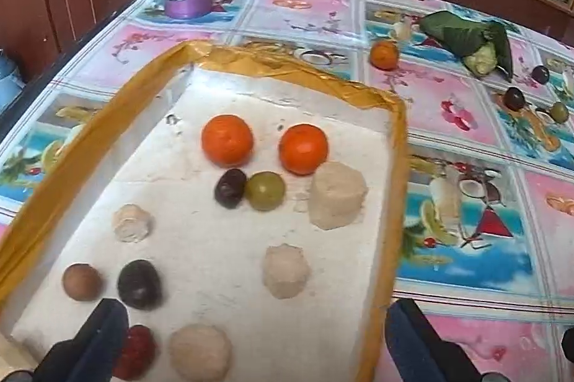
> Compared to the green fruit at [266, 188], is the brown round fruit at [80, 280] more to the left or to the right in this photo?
left
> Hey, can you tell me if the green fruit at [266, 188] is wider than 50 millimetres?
no
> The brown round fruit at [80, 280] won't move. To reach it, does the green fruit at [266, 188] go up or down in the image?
down
